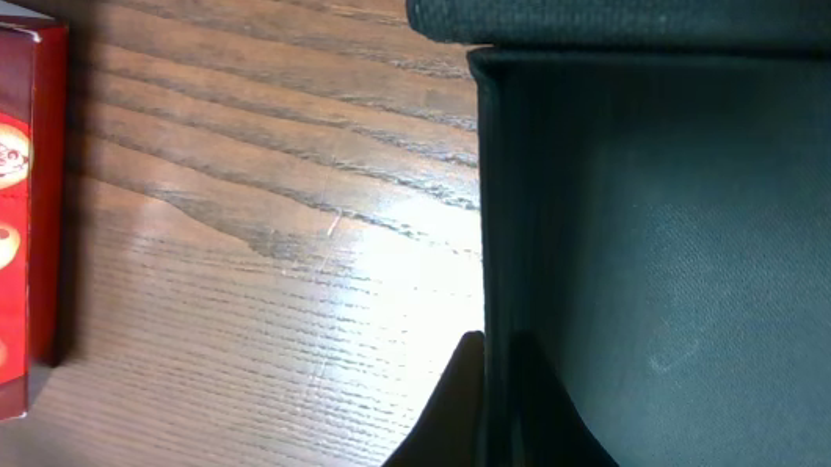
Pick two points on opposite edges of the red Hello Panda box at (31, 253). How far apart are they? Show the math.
Actual size ≈ 13.8 cm
Opposite edges: (31, 10), (31, 405)
Apparent size = 405 - 10 = 395 px
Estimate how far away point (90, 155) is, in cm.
17.7
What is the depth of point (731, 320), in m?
0.142
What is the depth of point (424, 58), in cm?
14.3
